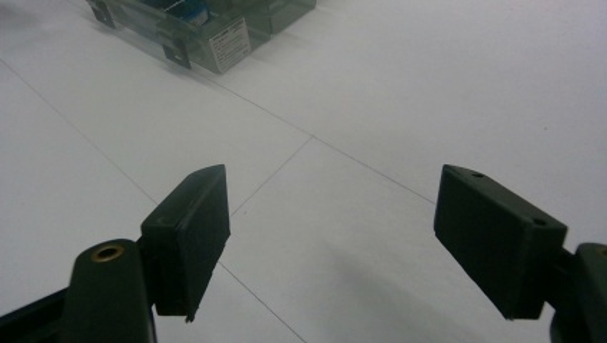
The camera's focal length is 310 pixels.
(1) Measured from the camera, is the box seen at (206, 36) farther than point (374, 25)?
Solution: No
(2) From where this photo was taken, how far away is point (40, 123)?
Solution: 22.9 cm
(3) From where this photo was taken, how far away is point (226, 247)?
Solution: 16.0 cm
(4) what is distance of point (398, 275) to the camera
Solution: 14.6 cm
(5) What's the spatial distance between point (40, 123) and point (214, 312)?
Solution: 20.3 cm
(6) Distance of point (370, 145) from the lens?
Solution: 19.2 cm
